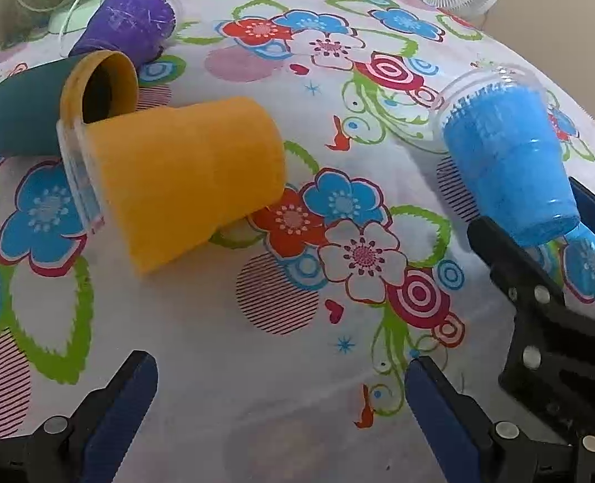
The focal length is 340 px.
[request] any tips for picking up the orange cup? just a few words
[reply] grip gently around its sides
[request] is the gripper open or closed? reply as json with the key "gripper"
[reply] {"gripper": "open"}
[request] So how far away from us is the orange cup at (186, 174) in this picture (inches)?
[reply] 4.4 inches
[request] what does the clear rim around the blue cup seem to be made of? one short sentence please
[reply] it looks like clear plastic.
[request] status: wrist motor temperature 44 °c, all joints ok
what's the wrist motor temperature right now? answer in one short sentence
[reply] the wrist motor is at 44 °c.
